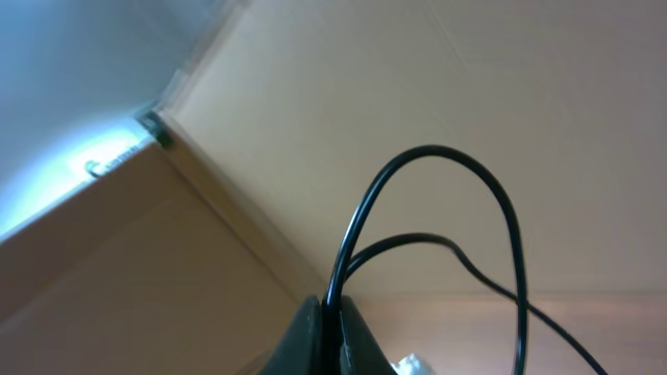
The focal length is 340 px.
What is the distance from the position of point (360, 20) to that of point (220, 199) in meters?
0.680

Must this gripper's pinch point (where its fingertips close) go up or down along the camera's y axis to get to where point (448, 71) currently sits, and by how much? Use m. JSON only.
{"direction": "up", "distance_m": 0.194}

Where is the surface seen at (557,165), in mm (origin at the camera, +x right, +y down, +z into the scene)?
(319, -30, 471)

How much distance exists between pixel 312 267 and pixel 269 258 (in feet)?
0.461

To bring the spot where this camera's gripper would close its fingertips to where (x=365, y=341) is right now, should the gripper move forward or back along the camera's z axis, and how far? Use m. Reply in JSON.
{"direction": "back", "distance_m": 0.029}

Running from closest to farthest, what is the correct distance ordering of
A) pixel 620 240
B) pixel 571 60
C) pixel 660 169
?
pixel 571 60, pixel 660 169, pixel 620 240

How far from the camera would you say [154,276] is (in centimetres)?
86.3

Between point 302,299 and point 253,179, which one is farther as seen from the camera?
point 302,299

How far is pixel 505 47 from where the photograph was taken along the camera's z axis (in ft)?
1.343

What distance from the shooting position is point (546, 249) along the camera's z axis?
0.572 metres

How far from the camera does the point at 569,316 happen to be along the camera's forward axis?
1.918ft

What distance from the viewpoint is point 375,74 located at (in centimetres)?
52.8

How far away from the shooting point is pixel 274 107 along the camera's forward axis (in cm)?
69.7

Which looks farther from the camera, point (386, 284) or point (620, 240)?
point (386, 284)

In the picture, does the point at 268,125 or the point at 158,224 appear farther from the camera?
the point at 158,224

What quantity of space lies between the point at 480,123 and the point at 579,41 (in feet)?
0.492

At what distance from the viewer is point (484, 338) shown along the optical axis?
0.660 m

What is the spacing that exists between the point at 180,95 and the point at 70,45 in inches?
20.10

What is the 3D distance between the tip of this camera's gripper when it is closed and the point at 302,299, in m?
1.002

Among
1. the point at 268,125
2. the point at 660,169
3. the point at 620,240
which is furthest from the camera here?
the point at 268,125

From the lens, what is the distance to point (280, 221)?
3.246 ft

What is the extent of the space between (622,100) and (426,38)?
239mm

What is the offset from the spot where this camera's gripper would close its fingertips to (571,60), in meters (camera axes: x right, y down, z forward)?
(0.278, -0.179, 0.289)

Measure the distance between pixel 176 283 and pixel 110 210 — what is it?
25.0cm

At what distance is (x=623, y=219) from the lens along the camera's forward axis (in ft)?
1.545

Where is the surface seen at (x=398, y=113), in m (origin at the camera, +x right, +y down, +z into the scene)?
(0.112, -0.120, 0.551)

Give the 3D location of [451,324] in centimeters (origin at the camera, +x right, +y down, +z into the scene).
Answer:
(26.8, 30.3, 74.0)
